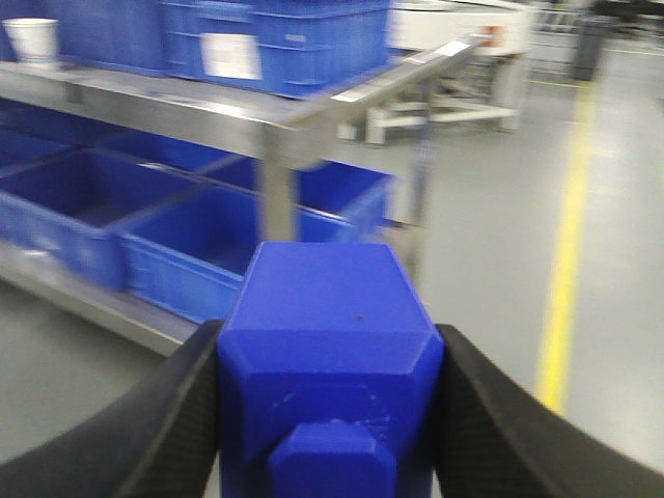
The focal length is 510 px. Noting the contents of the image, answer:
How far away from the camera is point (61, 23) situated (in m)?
1.097

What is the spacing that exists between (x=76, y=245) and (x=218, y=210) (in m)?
0.360

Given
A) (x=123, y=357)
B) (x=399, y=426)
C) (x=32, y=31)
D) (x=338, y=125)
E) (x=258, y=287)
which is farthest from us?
(x=123, y=357)

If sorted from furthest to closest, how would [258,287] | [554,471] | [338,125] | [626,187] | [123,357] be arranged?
[626,187] → [123,357] → [338,125] → [258,287] → [554,471]

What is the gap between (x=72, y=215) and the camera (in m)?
1.564

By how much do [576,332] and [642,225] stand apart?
2.892ft

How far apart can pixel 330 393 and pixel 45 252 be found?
4.636ft

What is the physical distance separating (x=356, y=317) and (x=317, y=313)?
0.012 m

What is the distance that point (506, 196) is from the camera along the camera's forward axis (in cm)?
241.6

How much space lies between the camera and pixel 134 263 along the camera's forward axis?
1.152 m

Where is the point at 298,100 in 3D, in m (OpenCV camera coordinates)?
(-0.060, -0.241, 0.927)

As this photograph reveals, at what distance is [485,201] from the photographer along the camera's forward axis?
236.3 centimetres

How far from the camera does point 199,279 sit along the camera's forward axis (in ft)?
3.444

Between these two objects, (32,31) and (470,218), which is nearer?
(32,31)

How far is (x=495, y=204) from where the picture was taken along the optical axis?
2.342 m

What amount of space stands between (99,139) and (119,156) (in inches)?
6.05

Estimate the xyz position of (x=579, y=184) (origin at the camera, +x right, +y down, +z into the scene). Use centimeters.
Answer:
(121.8, -24.3, 253.6)

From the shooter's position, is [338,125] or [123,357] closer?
[338,125]

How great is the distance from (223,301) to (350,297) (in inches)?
36.33

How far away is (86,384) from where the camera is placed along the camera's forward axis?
4.870 feet

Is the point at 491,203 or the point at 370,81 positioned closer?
the point at 370,81

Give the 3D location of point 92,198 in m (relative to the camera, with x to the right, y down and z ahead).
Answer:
(-0.749, -0.110, 1.623)

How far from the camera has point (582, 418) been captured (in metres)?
1.312
